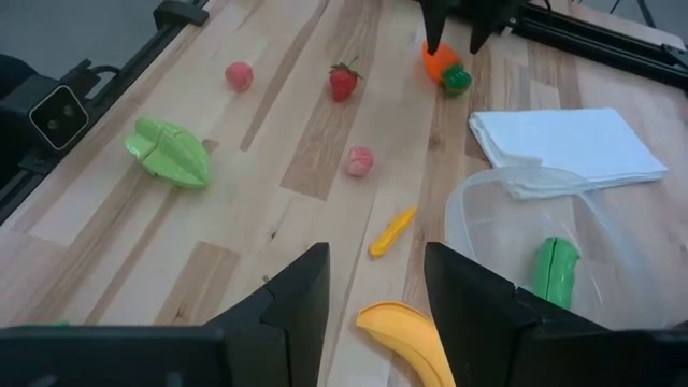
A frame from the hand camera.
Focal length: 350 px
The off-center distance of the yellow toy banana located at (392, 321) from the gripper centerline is 25 millimetres right.
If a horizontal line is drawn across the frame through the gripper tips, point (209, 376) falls below it.
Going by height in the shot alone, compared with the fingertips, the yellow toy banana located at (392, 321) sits lower.
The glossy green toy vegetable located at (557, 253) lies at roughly 312 millimetres from the camera.
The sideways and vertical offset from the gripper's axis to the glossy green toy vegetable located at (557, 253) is 181 millimetres right and 101 millimetres down.
